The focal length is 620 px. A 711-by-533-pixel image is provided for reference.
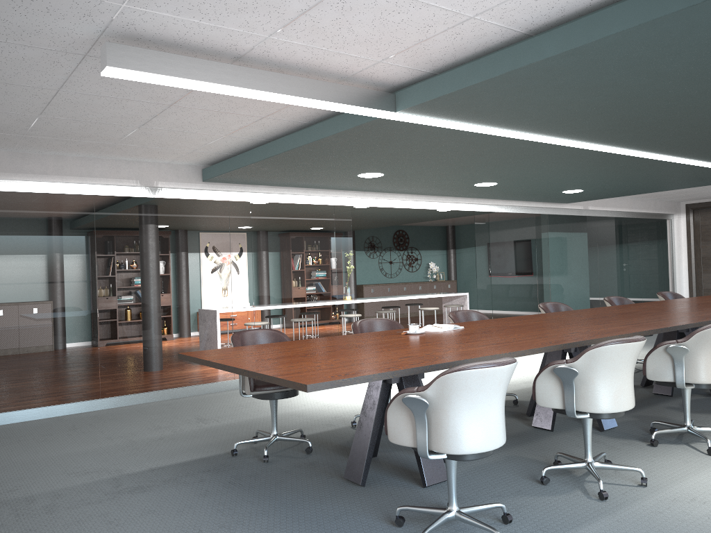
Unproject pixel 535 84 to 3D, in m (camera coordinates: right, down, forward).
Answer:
(0.90, -0.91, 3.09)

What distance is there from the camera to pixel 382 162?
16.9ft

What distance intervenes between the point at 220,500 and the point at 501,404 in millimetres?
1535

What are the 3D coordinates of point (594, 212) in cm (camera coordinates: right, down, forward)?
(380, -86, 981)

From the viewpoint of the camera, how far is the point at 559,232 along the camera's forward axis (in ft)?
30.5

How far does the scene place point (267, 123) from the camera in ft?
14.2

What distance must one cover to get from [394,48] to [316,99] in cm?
50

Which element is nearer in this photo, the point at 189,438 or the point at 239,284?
the point at 189,438

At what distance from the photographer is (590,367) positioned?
2.96 m

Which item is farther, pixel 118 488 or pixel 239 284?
pixel 239 284

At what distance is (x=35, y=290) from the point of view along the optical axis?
511cm

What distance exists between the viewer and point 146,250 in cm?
566

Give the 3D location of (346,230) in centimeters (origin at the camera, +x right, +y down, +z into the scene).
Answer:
(-11, -41, 699)

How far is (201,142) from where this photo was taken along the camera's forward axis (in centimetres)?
488

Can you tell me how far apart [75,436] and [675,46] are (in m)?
4.43

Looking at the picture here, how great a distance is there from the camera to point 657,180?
22.8 ft

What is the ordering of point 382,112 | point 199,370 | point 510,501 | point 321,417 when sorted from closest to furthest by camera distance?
point 510,501 < point 382,112 < point 321,417 < point 199,370

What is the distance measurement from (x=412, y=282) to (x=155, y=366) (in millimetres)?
9622

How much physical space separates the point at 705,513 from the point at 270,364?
206cm

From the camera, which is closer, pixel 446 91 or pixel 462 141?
pixel 446 91

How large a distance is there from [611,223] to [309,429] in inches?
296

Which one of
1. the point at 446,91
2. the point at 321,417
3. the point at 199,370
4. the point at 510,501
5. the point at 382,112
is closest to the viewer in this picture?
the point at 510,501

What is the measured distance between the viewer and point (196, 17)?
253 cm
